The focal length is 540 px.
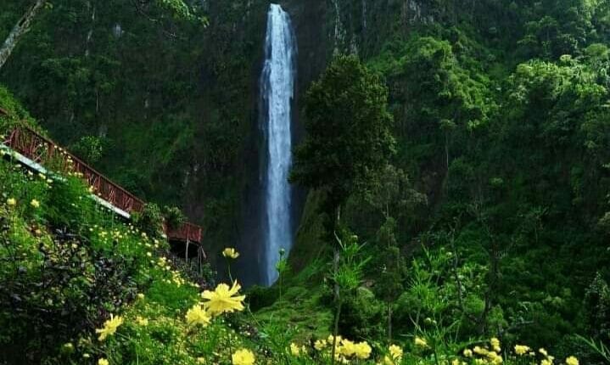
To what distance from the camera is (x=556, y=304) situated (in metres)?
17.5

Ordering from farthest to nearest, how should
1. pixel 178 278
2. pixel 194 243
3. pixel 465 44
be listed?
pixel 465 44 → pixel 194 243 → pixel 178 278

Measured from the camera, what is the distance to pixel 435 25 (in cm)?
3728

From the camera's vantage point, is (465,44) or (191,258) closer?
(191,258)

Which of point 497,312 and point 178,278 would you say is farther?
point 497,312

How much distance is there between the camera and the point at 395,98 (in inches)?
1255

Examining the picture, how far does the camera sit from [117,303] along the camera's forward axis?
13.0ft

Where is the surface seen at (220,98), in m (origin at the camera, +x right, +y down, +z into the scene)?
(-7.46, -7.35, 47.56)

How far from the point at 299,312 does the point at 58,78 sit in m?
42.0

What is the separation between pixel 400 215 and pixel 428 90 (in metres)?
8.43

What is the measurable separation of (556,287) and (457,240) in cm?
485

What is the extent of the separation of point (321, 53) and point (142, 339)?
134 ft

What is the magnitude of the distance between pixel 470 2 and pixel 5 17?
4296 cm

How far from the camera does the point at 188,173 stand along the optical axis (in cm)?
4362

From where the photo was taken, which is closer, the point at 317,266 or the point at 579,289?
the point at 317,266

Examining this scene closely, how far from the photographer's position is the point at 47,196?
629cm

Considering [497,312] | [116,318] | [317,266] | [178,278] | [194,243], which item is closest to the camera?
[116,318]

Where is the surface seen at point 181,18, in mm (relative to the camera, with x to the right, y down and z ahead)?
(-2111, -2817, 9281)

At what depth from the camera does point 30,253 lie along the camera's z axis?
14.0ft

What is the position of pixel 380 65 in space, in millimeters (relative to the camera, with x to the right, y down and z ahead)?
(4846, -7487, 34719)

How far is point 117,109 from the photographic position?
165 feet

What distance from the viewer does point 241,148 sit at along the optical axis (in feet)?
145

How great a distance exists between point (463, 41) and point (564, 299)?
22.5 meters
